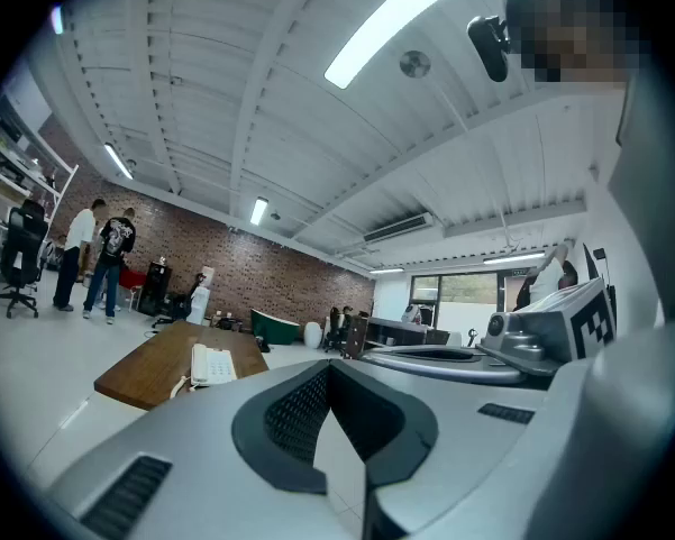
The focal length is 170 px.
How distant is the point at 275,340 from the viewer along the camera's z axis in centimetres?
346.9

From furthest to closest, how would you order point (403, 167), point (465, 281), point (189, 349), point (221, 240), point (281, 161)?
point (465, 281)
point (221, 240)
point (281, 161)
point (403, 167)
point (189, 349)

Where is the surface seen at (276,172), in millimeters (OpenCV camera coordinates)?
(-929, -1511, 2307)

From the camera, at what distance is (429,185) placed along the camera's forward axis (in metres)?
1.961

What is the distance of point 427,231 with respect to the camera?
2551 mm

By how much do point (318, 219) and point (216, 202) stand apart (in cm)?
261.1

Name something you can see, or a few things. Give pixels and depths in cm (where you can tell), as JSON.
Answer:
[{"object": "telephone", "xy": [211, 366], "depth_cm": 47.9}, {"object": "table", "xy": [144, 371]}]

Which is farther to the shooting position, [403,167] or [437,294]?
[437,294]

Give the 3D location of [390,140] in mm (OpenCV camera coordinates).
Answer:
(569, -1384, 1512)

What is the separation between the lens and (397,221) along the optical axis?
3009 mm

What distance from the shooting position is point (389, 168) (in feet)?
5.891

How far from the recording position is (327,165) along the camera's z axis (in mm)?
2053

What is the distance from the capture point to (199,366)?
417 millimetres

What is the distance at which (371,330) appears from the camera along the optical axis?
2044 mm

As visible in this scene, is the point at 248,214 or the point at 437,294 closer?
the point at 248,214

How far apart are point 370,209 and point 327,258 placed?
2.434 m

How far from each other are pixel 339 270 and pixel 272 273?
2.067m

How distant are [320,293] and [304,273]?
745 millimetres
